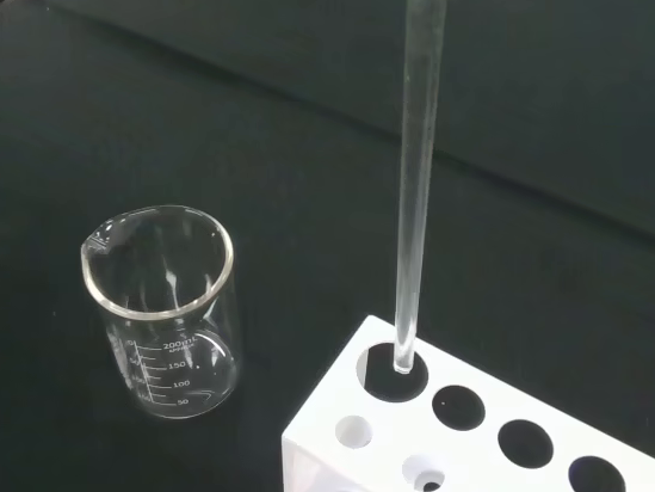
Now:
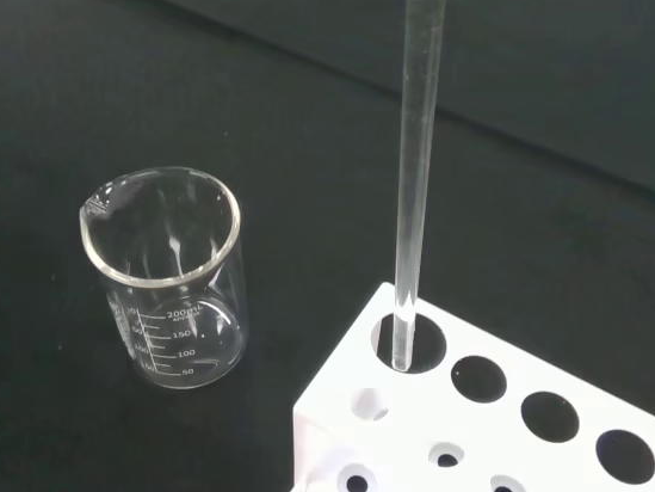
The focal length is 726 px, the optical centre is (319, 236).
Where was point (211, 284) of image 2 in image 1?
[206, 317]
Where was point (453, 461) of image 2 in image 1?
[436, 487]
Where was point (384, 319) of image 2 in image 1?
[371, 349]
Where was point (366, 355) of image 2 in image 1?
[351, 384]
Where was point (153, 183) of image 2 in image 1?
[151, 220]
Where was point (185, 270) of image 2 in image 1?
[181, 303]
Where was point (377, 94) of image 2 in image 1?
[368, 134]
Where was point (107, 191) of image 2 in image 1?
[108, 228]
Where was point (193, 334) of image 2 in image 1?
[188, 366]
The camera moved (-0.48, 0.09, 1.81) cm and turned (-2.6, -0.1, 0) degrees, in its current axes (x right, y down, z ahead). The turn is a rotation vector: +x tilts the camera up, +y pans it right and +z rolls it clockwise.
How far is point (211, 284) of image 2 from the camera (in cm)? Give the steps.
Match in image 1: (206, 317)
Lens distortion: small
Without the rotation = (206, 317) rotated by (2.6, 0.1, 0) degrees = (208, 284)
Shift in x = 208 - 211 = -3 px, too small to triangulate
Estimated depth ≈ 31.8 cm
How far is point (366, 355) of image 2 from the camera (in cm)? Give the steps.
Match in image 1: (351, 384)
Lens distortion: small
Without the rotation = (351, 384) rotated by (2.6, 0.1, 0) degrees = (352, 350)
Shift in x = 352 - 366 = -14 px
Pixels from centre = 352 - 319 = 33 px
Depth = (focal length · move right - pixels from centre · move ahead) / shift = (726 · (-0.48) - 33 · 1.81) / (-14) = (-348.48 - 59.73) / (-14) = -408.21 / (-14) = 29.2 cm
